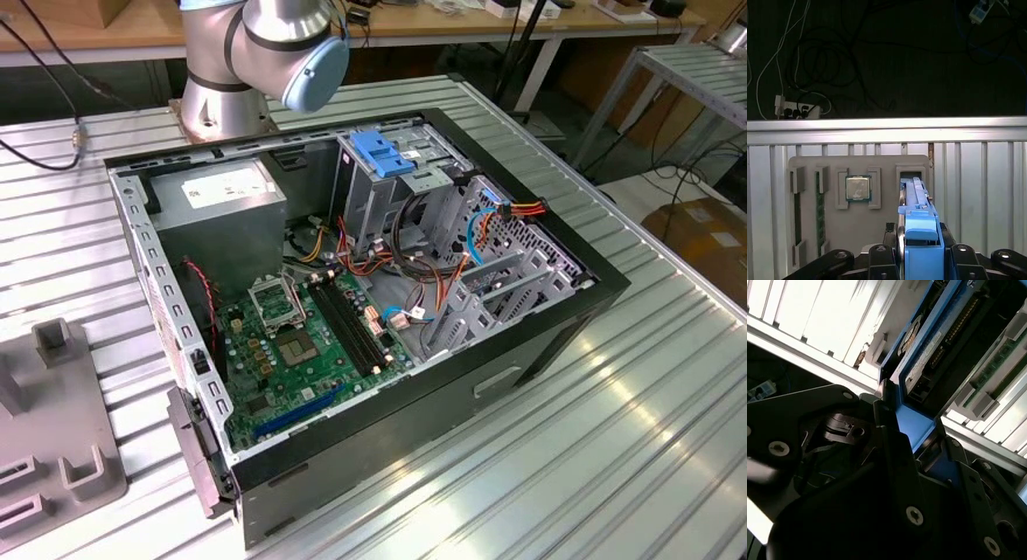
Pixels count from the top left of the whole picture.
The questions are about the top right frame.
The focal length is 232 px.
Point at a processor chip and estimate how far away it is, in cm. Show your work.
Pixel: (858, 188)
Edge pixels: (858, 175), (858, 201)
Size in the image = 201 - 175 = 26 px
Real size ≈ 3.7 cm
Depth = focal length · real size / size in the image = 232 · 3.7 / 26 = 33.0 cm
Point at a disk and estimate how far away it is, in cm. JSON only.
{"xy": [916, 201], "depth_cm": 17.0}
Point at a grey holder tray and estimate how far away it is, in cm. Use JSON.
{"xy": [835, 166], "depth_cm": 33.5}
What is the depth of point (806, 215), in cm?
33.8
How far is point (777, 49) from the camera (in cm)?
117.7
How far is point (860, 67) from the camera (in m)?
1.165
